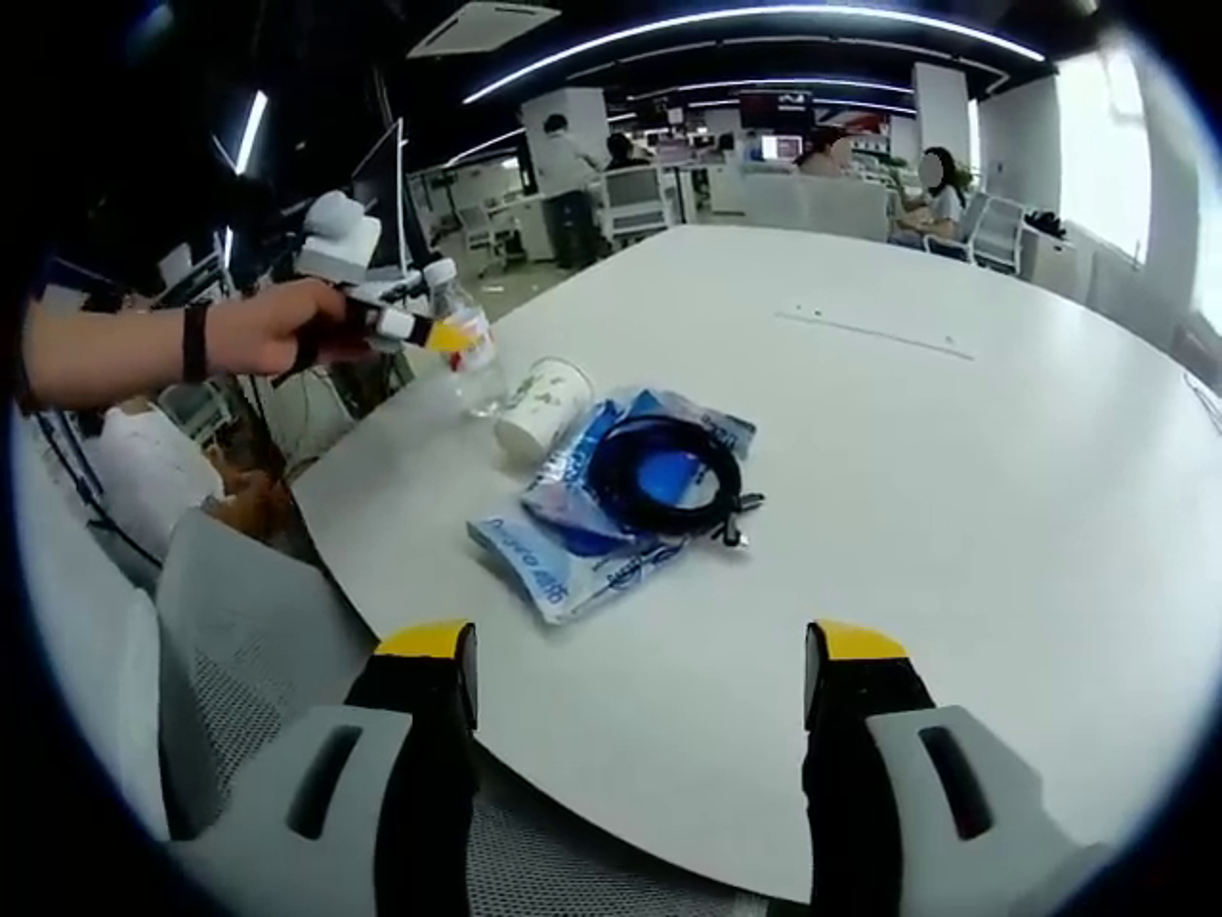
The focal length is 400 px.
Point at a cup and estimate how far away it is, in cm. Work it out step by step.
Position in the image: (554, 396)
Edges: (505, 450), (577, 368)
Size in the image = sqrt((577 - 505)^2 + (450 - 368)^2) = 109 px
Actual size ≈ 9.8 cm
Depth = focal length * actual size / size in the image = 400 * 9.8 / 109 = 36.0 cm
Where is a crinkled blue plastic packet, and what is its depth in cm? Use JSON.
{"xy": [562, 549], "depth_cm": 27.4}
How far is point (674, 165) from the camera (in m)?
2.818
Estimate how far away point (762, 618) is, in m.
0.217
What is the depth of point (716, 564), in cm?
25.2
